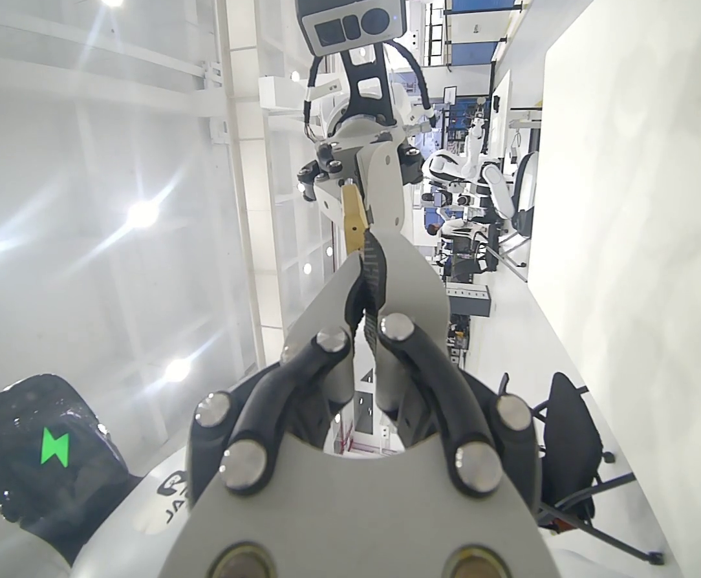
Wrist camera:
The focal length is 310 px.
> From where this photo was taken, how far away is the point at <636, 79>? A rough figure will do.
approx. 0.3 m
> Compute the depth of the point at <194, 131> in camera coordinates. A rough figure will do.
approx. 3.3 m
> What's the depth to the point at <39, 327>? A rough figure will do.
approx. 2.5 m
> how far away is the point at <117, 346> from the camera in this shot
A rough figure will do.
approx. 3.0 m
